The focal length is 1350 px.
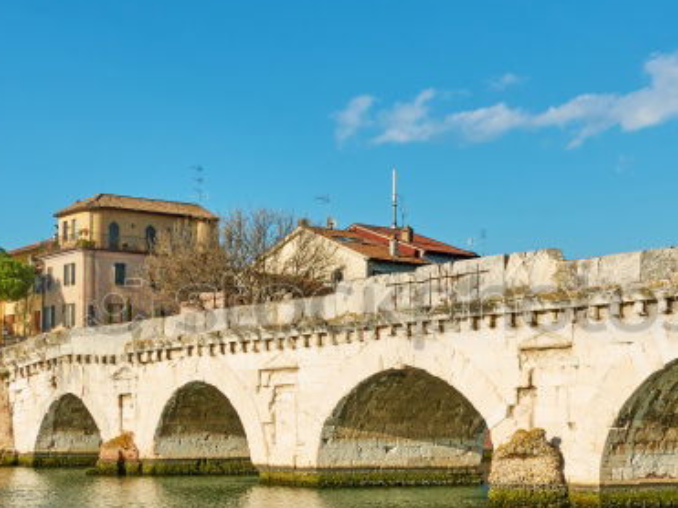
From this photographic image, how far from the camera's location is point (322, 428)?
118 feet

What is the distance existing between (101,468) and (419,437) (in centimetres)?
1324

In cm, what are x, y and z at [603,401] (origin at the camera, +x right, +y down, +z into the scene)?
(530, 294, 2677)

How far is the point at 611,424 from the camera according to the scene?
2684cm

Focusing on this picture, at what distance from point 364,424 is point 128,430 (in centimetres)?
1265

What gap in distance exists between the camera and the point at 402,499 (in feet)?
112

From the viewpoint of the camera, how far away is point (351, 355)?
113 ft

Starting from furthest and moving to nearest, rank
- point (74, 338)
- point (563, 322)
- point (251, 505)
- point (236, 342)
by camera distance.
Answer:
1. point (74, 338)
2. point (236, 342)
3. point (251, 505)
4. point (563, 322)

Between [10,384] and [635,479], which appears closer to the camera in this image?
[635,479]

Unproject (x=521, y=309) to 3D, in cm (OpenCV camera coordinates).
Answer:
(390, 119, 2869)

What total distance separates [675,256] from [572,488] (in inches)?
225

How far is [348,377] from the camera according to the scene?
34663 millimetres

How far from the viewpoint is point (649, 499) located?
28077mm

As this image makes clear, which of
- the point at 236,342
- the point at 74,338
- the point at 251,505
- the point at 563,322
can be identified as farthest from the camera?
the point at 74,338

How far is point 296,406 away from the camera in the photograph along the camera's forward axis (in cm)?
3715

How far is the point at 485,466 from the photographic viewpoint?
136ft

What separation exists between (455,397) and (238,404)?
21.8 ft

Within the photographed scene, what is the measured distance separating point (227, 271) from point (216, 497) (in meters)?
33.6

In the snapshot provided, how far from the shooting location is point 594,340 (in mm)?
26968

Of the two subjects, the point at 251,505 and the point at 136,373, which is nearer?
the point at 251,505

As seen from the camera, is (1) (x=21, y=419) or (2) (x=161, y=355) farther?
(1) (x=21, y=419)

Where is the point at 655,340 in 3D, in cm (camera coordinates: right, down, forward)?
(601, 165, 2547)

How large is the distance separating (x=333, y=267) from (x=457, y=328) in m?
40.5
